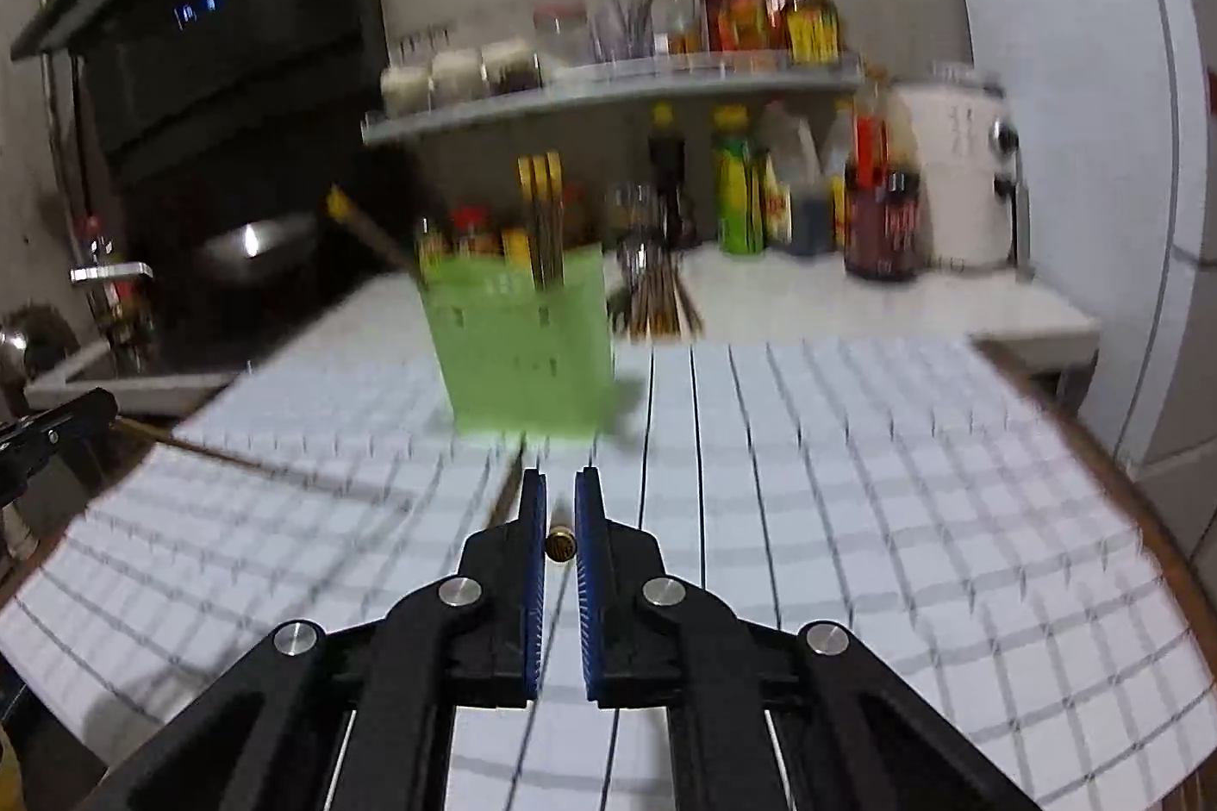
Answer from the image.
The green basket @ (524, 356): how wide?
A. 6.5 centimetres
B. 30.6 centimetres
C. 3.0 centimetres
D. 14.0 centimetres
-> D
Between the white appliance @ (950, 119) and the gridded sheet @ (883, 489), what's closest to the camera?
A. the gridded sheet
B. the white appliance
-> A
